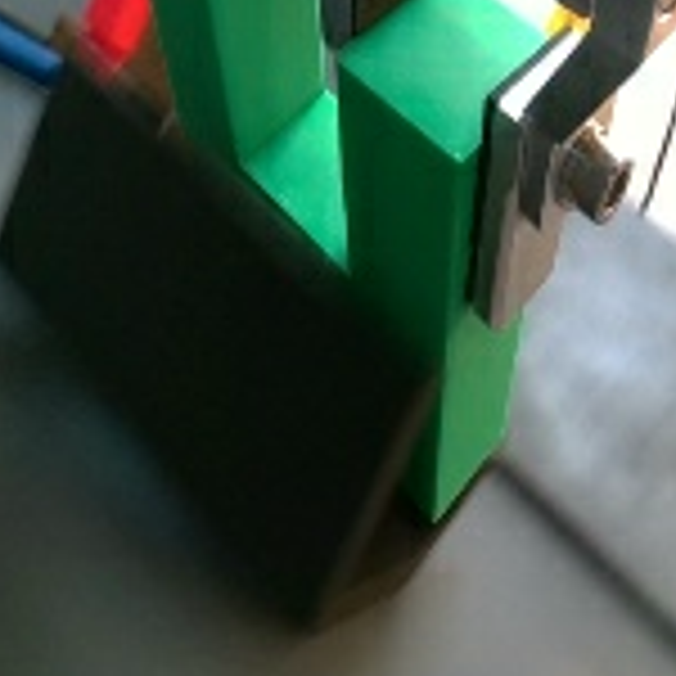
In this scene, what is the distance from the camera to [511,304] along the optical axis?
0.129 metres

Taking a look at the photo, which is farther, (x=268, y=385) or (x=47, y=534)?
(x=268, y=385)

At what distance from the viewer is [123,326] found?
172 mm

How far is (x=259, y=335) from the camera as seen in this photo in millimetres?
154

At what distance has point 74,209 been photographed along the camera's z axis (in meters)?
0.182

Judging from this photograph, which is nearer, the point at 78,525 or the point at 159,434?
the point at 78,525

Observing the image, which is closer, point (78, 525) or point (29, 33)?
point (78, 525)

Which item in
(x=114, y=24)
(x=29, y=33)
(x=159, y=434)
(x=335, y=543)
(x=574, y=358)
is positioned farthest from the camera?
(x=29, y=33)

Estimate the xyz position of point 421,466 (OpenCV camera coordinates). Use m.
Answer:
(0.021, 0.024, 0.174)

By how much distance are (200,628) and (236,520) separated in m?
0.029

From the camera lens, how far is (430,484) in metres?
0.175

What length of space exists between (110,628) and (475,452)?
0.327 ft

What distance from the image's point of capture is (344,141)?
5.30 inches

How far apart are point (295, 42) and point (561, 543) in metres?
0.230

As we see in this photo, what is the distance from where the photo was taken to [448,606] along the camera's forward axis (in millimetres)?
197

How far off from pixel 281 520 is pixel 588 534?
0.237m

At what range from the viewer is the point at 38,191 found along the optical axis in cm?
18.8

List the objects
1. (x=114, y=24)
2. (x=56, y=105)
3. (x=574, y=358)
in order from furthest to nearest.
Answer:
(x=574, y=358), (x=114, y=24), (x=56, y=105)

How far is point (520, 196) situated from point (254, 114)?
87 millimetres

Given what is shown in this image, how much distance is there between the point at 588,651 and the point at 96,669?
0.611ft

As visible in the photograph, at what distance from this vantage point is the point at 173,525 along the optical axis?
14.7 centimetres

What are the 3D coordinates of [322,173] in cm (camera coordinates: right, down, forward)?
(-0.4, -3.1, 17.9)

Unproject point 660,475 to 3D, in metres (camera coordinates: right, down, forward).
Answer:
(0.169, 0.054, 0.355)
